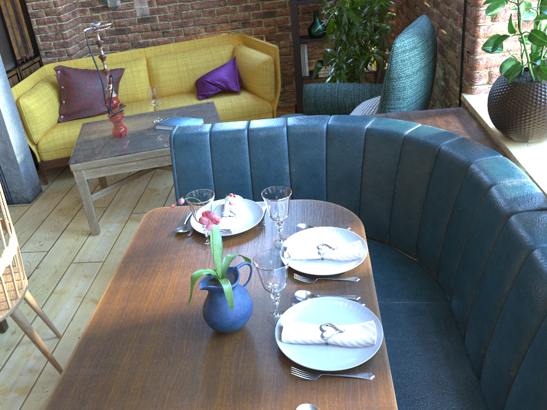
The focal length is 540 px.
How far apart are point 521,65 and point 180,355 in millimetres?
1422

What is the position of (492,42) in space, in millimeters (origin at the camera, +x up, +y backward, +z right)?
(556, -1908, 745)

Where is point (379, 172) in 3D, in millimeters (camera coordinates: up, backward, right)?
(132, -2241, 428)

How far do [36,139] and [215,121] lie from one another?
4.79 feet

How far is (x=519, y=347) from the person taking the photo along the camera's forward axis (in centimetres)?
140

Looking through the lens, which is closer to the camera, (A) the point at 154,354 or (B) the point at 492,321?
(A) the point at 154,354

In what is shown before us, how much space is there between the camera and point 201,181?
2419 millimetres

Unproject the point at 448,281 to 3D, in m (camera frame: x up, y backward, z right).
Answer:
(-0.26, -1.96, 0.60)

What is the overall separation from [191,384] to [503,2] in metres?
1.68

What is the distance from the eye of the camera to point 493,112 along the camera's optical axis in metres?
1.96

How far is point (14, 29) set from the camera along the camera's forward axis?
4.10 meters

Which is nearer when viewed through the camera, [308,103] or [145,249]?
[145,249]

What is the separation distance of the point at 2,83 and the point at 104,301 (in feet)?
8.28

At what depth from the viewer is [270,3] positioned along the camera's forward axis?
4.50 m

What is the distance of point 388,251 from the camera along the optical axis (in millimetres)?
2269

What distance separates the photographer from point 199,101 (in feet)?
13.9

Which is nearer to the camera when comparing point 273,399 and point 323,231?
point 273,399

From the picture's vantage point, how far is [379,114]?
245cm

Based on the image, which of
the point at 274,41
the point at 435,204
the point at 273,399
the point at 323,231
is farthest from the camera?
the point at 274,41

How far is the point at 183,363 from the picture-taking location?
1.38m

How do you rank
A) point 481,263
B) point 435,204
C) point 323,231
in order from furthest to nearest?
point 435,204
point 323,231
point 481,263

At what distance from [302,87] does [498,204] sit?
3029 mm

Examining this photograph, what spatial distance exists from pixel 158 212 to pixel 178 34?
3.00m
